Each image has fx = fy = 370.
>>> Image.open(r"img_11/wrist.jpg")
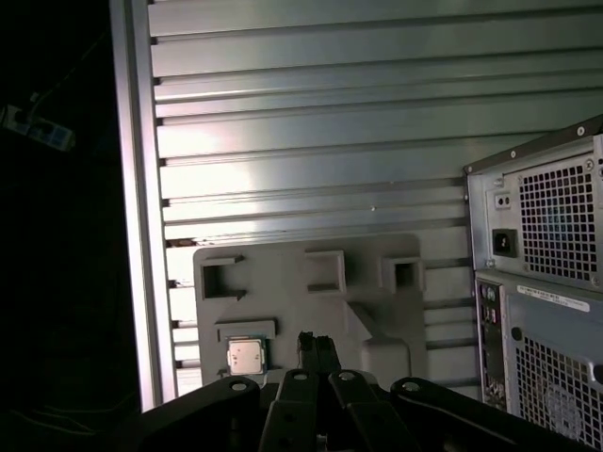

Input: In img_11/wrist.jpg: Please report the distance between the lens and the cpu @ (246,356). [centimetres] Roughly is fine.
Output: 35
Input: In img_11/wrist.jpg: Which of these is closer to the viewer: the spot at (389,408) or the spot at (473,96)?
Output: spot at (389,408)
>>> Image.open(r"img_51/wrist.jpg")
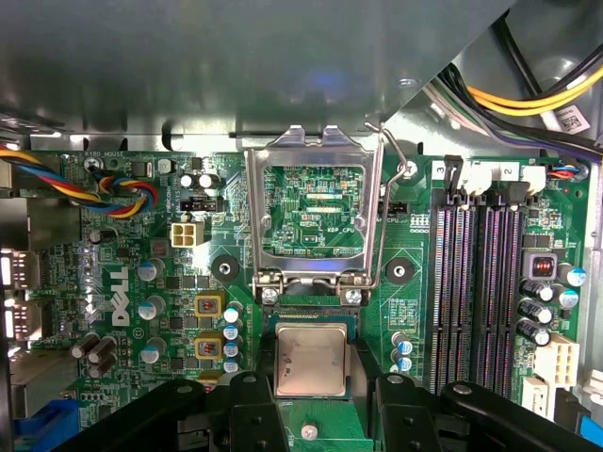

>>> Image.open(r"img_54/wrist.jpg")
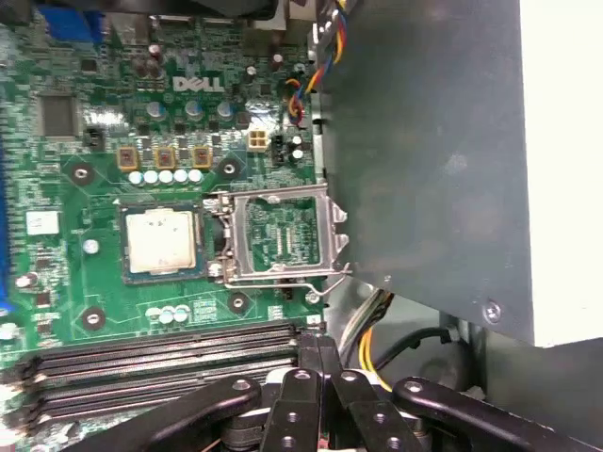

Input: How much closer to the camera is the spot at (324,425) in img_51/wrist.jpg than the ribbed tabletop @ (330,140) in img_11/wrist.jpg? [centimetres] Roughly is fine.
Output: 19
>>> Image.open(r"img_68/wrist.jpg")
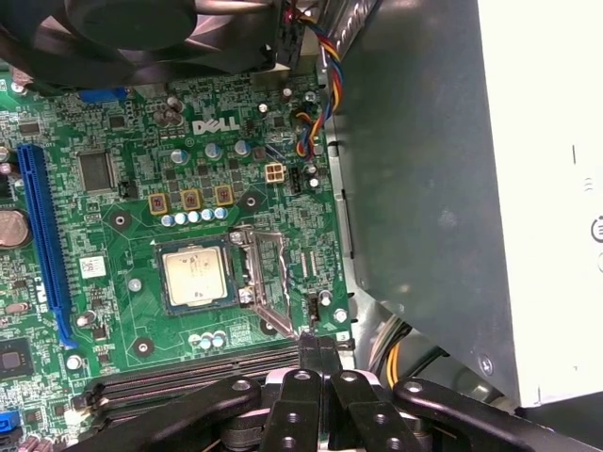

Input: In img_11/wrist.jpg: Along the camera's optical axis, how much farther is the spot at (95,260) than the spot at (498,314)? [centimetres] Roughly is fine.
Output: 87
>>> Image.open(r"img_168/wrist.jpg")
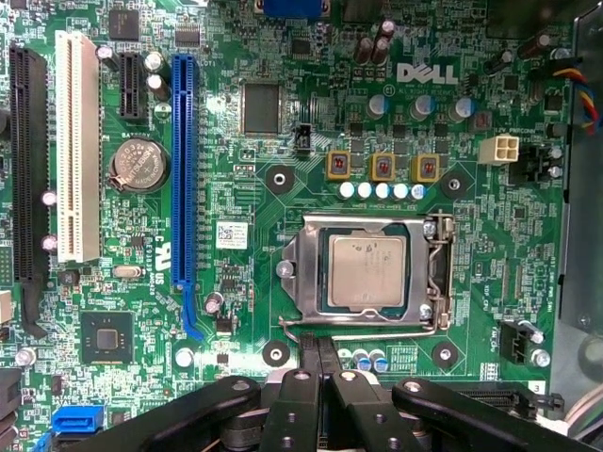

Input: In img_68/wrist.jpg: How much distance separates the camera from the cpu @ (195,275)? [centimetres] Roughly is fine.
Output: 21
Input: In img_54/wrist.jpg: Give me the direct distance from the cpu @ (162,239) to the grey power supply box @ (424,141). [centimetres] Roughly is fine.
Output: 14
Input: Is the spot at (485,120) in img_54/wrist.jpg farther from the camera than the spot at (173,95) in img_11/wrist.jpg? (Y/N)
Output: N.
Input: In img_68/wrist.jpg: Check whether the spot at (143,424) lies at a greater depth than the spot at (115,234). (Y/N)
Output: N.
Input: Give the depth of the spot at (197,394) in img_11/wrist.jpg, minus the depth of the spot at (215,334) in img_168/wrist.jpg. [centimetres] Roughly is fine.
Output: -6
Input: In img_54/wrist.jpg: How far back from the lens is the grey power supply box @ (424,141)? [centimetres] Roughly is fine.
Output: 13
